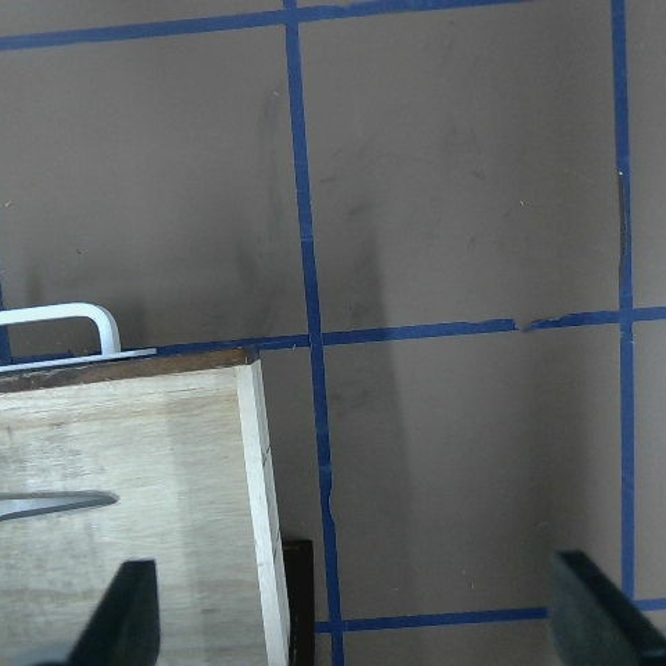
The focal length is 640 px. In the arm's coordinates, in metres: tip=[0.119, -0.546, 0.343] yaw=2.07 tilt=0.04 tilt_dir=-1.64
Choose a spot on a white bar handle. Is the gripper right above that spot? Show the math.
White bar handle: at (108, 333)
Going straight down, the gripper lands at: (331, 374)
Offset right in the picture ≈ -0.127 m
Offset up in the picture ≈ 0.044 m
Picture right, in the arm's axes = (cos(yaw), sin(yaw)) = (cos(2.07), sin(2.07)) = (-0.479, 0.878)
Picture up, in the arm's axes = (-sin(yaw), cos(yaw)) = (-0.878, -0.479)
Move = offset right · picture right + offset up · picture up = -0.127 · (-0.479, 0.878) + 0.044 · (-0.878, -0.479) = (0.022, -0.133) m
New position = tip + move = (0.119, -0.546) + (0.022, -0.133) = (0.141, -0.679) m
Distance to move = √(0.022² + (-0.133)²) = 0.135 m
Lined up (within 0.02 m)? 0.135 ≥ 0.02, so no
